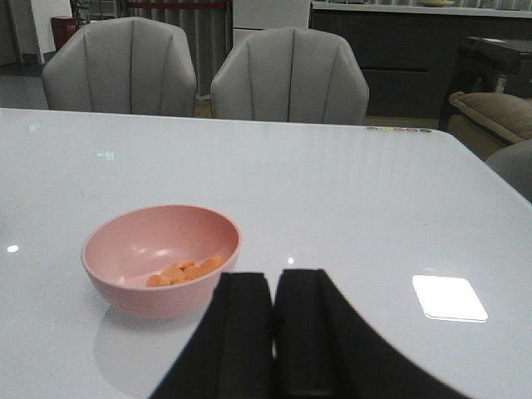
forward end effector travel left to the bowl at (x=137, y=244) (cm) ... 23.1
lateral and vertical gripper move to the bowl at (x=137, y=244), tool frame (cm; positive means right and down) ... [-11.9, 10.6]
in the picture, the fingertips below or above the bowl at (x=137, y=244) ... below
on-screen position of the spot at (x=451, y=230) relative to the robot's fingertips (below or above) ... above
